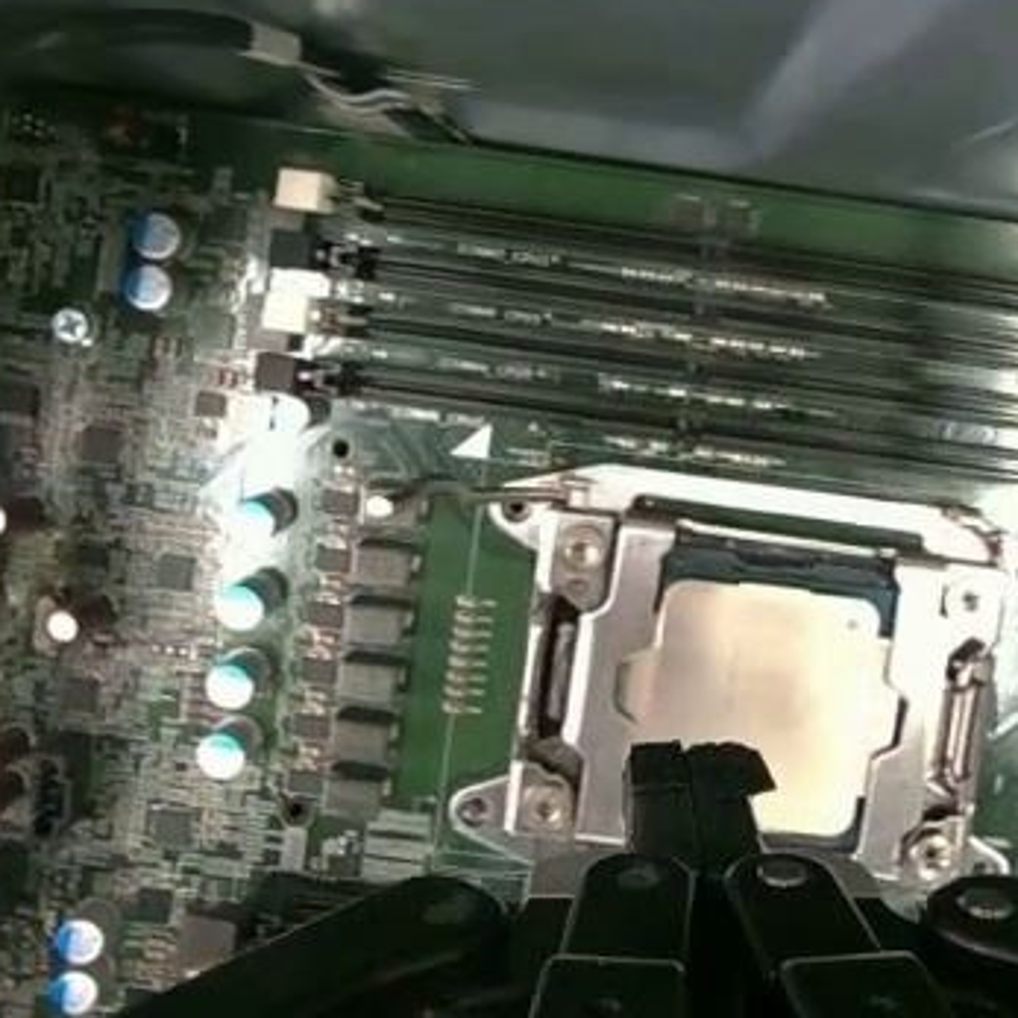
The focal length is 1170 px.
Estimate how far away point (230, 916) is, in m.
0.208
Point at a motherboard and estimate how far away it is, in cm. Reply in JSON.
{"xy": [365, 482], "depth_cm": 20.8}
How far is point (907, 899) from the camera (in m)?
0.209
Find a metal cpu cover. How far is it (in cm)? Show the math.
Location: (866, 717)
Opposite edges: (529, 654), (988, 717)
Size in pixels = √((988 − 529)² + (717 − 654)²) = 463 px
Actual size ≈ 8.3 cm
Distance = focal length × actual size / size in pixels = 1170 × 8.3 / 463 = 21.0 cm
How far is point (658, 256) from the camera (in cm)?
20.7
